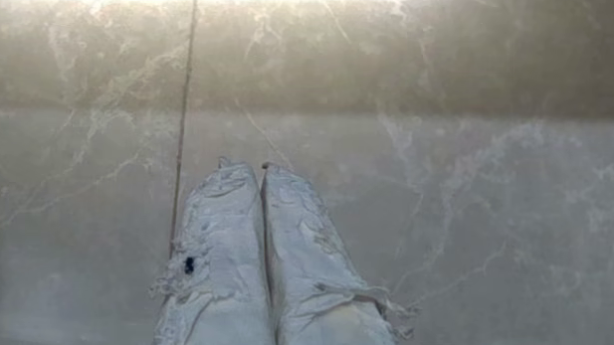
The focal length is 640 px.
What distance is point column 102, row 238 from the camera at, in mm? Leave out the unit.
751
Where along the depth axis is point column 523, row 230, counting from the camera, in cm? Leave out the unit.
79.4
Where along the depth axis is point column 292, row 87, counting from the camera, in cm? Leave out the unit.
85.1
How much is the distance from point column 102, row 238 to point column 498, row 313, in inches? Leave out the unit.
18.2
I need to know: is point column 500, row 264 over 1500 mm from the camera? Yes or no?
no
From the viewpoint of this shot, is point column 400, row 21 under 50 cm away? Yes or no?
no
